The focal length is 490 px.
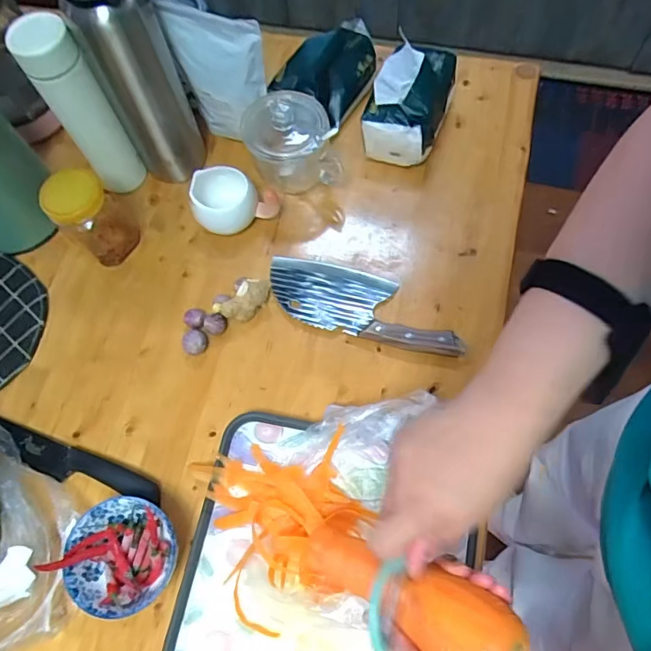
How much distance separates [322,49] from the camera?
2.196 ft

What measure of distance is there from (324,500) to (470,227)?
1.285 feet

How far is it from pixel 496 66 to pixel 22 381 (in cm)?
76.6

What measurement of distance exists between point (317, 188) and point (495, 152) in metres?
0.248

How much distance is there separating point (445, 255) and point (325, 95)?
10.61 inches

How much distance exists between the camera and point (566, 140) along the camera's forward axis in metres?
1.556

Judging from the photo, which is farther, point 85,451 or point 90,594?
point 85,451

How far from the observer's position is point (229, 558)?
494 millimetres

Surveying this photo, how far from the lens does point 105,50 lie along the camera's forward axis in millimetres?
554

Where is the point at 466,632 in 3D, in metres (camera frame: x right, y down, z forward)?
(0.084, 0.183, 0.279)

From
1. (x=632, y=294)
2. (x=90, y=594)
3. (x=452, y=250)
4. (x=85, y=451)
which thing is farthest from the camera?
(x=452, y=250)

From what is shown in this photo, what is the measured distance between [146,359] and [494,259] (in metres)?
0.450

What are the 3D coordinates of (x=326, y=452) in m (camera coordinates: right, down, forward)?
(0.001, 0.133, 0.506)

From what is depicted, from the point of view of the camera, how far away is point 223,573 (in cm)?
48.7

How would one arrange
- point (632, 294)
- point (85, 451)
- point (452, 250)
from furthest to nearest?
point (452, 250), point (85, 451), point (632, 294)

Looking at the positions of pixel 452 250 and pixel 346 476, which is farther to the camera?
pixel 452 250

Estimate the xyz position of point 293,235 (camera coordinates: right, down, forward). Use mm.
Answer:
(-43, -119, 679)

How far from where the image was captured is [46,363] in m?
0.607

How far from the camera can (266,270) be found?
65.5cm

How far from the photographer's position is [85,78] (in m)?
0.581

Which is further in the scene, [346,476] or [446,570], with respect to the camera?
[346,476]

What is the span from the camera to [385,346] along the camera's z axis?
59.1 cm

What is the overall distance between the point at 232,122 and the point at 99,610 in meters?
0.598
